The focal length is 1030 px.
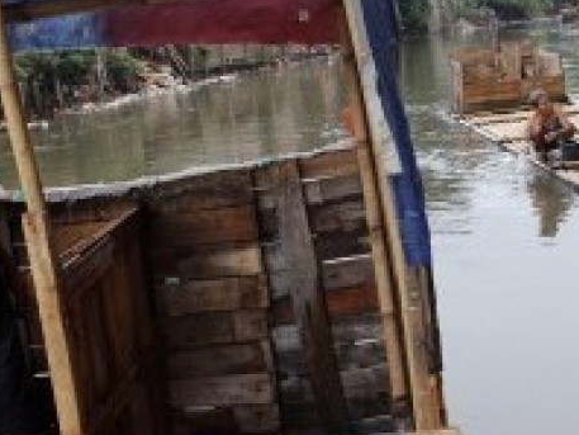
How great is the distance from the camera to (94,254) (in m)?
4.32

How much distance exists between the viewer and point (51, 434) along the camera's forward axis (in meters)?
4.82

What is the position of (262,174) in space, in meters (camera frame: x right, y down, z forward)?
(-0.13, -0.22, 5.26)

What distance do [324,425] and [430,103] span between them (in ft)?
75.3

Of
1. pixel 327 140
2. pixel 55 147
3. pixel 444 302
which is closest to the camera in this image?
pixel 444 302

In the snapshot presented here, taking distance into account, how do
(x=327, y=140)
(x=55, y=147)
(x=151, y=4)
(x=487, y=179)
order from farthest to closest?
(x=55, y=147), (x=327, y=140), (x=487, y=179), (x=151, y=4)

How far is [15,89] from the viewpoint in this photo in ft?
11.5

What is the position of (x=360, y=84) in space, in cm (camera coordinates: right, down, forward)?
(28, -52, 406)

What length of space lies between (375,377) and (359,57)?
236 centimetres

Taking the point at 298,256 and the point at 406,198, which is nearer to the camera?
the point at 406,198

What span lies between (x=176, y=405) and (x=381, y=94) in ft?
8.45

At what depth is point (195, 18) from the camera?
5033 millimetres

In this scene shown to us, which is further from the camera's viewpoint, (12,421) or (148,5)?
(148,5)

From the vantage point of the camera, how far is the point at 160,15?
5.07m

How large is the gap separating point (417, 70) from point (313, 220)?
36.7 metres

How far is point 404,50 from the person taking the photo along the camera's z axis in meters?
58.2

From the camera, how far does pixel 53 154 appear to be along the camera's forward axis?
26178 millimetres

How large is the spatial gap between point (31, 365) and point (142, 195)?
3.32ft

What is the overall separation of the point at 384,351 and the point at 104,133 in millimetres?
24690

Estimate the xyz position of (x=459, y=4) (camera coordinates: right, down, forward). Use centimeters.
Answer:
(1288, -1614, 7819)

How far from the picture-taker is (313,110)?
96.3 ft

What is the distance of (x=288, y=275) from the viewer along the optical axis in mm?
5283

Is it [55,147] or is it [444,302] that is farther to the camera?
[55,147]
